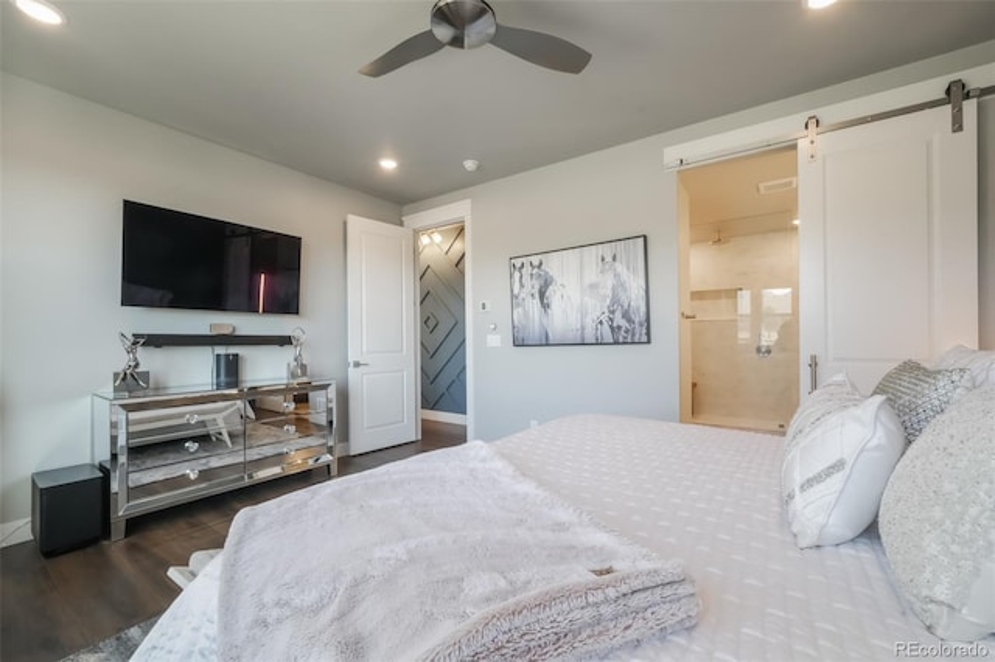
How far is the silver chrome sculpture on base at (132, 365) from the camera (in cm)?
258.4
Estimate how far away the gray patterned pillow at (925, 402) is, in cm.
98.0
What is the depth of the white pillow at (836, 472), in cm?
85.5
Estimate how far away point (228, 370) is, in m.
3.004
